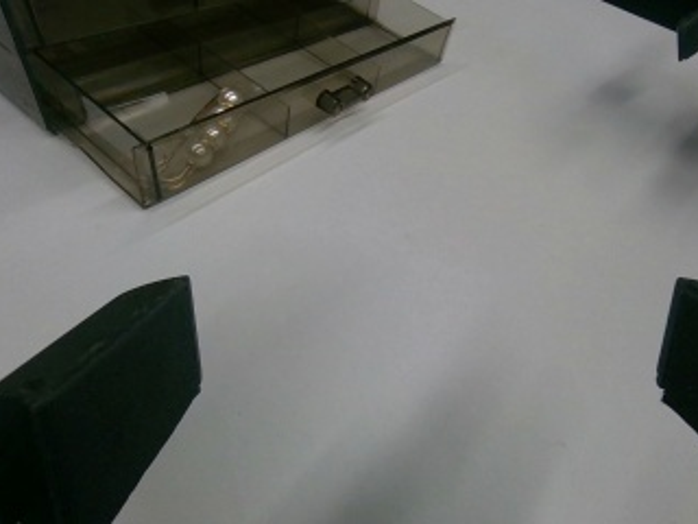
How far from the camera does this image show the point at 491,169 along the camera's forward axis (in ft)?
0.842

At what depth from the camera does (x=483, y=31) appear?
37.3cm

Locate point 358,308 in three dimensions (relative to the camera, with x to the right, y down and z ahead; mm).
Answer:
(4, 18, 184)

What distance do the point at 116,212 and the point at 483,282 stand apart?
6.07 inches

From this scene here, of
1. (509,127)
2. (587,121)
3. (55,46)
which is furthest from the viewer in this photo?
(587,121)

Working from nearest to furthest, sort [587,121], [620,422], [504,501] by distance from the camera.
[504,501] → [620,422] → [587,121]

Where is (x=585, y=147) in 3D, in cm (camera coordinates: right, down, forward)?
(14.9, -7.2, 28.6)

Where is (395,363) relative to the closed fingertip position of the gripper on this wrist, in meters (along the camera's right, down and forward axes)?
(-0.001, 0.029, 0.059)

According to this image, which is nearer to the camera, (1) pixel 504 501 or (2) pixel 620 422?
(1) pixel 504 501

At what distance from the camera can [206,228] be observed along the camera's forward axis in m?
0.200

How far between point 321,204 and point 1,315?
124mm

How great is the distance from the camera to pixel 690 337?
7.5 cm

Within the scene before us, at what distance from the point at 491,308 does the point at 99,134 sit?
0.176 meters

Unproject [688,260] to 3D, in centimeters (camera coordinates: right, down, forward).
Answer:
(17.6, -0.1, 23.2)

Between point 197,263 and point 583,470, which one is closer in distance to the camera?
point 583,470

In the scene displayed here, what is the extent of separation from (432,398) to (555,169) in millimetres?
169

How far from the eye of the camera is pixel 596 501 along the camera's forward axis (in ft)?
0.488

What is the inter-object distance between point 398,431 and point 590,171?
0.665ft

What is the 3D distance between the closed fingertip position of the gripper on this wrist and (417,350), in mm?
69

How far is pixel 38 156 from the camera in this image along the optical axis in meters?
0.212

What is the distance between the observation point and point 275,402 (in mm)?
157

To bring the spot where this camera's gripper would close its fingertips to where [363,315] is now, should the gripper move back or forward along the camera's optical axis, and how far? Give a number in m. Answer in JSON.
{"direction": "forward", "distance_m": 0.071}

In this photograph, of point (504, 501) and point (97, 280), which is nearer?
point (504, 501)

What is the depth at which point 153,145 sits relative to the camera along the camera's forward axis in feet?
0.600

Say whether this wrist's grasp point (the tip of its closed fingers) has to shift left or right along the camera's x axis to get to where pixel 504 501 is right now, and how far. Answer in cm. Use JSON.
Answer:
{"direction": "right", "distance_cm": 3.1}

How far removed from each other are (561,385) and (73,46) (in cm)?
24.0

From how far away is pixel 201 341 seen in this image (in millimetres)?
167
